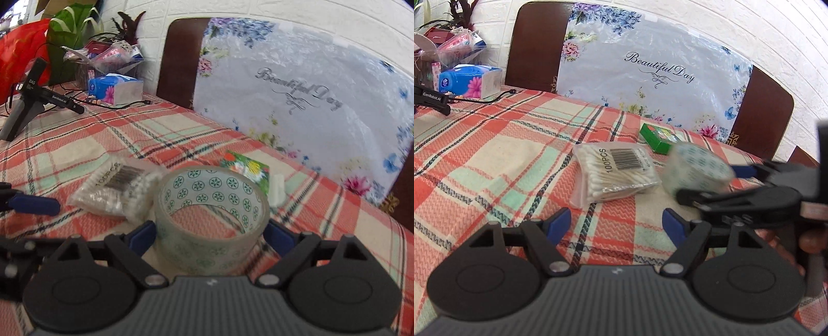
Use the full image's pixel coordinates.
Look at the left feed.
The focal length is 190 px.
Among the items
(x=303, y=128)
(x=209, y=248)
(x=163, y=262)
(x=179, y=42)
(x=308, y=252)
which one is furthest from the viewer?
(x=179, y=42)

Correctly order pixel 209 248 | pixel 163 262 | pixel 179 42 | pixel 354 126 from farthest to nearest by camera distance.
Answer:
pixel 179 42
pixel 354 126
pixel 163 262
pixel 209 248

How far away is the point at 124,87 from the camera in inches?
14.60

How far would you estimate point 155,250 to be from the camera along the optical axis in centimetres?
13.6

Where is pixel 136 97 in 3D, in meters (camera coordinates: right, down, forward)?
(-0.185, -0.206, 0.420)

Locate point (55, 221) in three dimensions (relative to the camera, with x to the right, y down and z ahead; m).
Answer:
(-0.141, 0.037, 0.129)

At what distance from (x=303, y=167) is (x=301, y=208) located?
0.108 meters

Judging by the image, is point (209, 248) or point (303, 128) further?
point (303, 128)

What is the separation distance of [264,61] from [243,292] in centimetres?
35.8

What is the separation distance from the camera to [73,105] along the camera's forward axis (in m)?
0.296

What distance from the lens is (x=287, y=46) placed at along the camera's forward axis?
25.5cm

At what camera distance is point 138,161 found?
0.176m

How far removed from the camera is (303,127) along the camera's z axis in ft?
0.975

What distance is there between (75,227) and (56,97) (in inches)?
11.22

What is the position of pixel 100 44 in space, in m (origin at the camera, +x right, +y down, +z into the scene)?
(-0.338, -0.415, 0.404)

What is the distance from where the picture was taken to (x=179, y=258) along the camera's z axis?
0.113 m

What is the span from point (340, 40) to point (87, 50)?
2.147ft

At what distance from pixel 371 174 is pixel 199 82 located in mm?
396

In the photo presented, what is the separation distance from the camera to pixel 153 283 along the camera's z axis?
0.178ft

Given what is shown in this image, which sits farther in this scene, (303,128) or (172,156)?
(303,128)

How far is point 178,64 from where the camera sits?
420 millimetres

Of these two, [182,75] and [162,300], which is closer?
[162,300]

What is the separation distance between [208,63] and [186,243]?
390 millimetres
